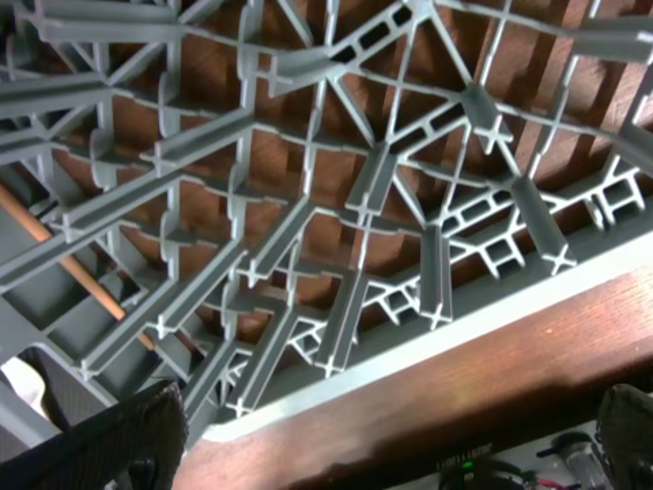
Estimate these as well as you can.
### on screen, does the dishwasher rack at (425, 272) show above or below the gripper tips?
above

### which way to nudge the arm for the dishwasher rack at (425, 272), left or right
right

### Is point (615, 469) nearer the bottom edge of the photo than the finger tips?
yes

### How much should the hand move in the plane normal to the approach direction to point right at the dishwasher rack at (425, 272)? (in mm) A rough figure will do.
right 14 mm, down 26 mm

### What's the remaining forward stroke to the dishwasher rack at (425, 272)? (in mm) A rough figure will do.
110 mm

